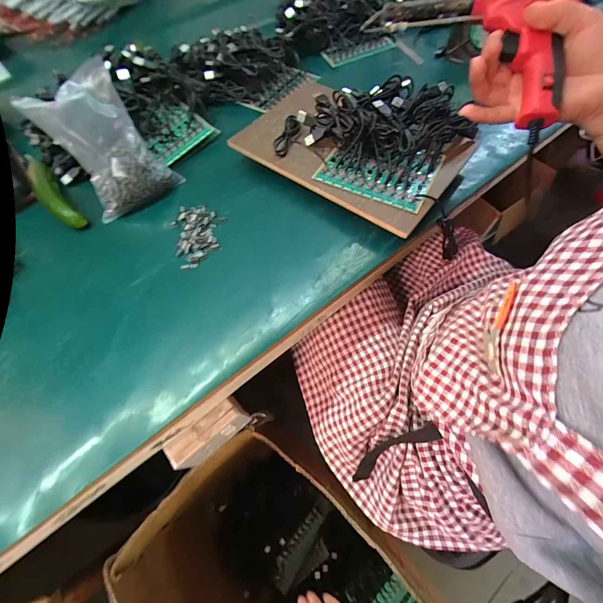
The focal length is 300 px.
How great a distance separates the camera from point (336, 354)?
1.330 ft

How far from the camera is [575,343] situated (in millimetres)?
159

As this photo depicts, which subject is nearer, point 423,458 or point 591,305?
point 591,305

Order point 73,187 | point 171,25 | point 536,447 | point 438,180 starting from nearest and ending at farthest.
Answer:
point 536,447
point 438,180
point 73,187
point 171,25

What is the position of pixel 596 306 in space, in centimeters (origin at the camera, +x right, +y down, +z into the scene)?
(16.2, 0.3, 16.3)

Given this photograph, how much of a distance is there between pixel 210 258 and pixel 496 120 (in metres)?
0.355

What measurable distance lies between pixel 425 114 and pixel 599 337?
35.7 centimetres

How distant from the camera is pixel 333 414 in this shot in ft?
1.310

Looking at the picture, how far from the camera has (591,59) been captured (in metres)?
0.274

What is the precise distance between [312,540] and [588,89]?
0.945 metres

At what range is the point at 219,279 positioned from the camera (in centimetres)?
38.1

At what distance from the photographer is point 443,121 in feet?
1.284

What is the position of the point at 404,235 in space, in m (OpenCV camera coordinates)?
(0.121, -0.077, 0.348)

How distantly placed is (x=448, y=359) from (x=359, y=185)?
23.8 cm

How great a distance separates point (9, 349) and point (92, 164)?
0.253 metres

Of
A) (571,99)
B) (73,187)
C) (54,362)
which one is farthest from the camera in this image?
(73,187)

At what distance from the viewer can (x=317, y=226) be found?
401mm

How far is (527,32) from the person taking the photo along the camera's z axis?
0.279 m

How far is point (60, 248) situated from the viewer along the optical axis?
404 mm

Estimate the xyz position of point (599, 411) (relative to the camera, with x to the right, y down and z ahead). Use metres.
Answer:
(0.140, 0.051, 0.140)

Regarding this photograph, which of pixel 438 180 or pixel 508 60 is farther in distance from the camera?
pixel 438 180

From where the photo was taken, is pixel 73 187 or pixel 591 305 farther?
pixel 73 187

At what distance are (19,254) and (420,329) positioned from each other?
55.8 cm
